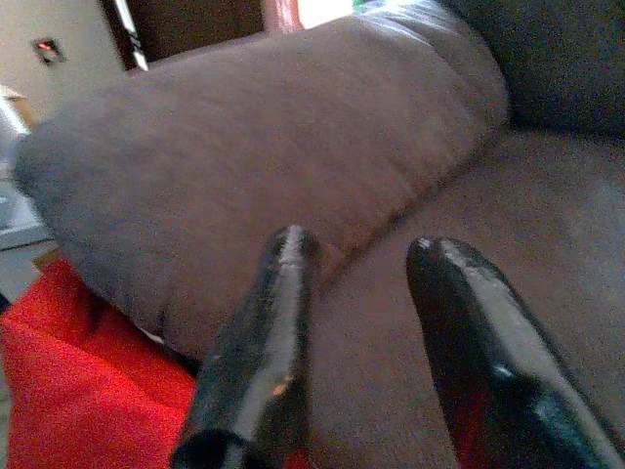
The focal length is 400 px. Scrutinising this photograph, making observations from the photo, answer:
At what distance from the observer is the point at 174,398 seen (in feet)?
0.854

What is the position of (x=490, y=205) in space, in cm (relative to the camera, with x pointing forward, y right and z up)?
(39.5, 18.1, 2.3)

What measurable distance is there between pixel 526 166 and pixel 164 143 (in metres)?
0.400

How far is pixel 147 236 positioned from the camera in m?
0.245

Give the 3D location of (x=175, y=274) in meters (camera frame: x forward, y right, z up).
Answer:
(0.242, -0.083, -0.028)

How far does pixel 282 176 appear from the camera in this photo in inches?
11.51

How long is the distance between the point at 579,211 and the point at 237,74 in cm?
34.6

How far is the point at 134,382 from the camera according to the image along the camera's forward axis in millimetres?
257

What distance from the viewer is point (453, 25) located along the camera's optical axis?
526 millimetres

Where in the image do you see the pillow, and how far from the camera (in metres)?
[77,391], 0.230 metres

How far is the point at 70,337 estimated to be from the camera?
0.280 meters

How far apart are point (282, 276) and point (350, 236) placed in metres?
0.246

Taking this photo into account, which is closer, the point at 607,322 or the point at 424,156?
the point at 607,322

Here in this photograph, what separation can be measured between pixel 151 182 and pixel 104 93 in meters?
0.125

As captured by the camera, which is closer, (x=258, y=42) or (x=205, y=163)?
(x=205, y=163)

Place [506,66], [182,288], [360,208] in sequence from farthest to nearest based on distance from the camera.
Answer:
[506,66] → [360,208] → [182,288]

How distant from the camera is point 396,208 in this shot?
1.151ft

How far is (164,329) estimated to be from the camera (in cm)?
24.8
